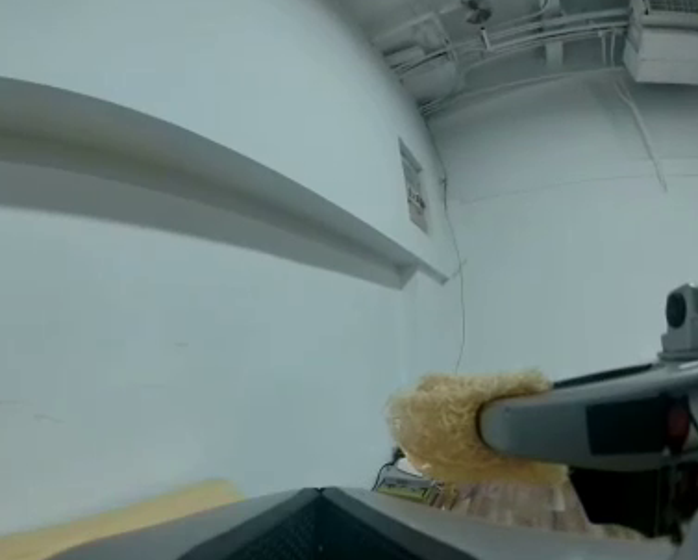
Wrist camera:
Along the camera's viewing axis, the spot at pixel [532, 343] is 187 centimeters out.
The estimated distance from the spot at pixel [421, 219] to the spot at pixel [532, 343] is 120 centimeters.
Of the spot at pixel [421, 219] and the spot at pixel [239, 236], the one sitting further away is the spot at pixel [421, 219].
The distance from the camera to the spot at pixel [291, 321] is 85 centimeters.
From the look of it, the spot at pixel [378, 175] is 129 centimeters from the camera.
The distance from the camera to the spot at pixel [408, 251] comes out to 145 centimeters.
Along the camera's viewing axis, the spot at pixel [524, 492] is 126 centimeters out.
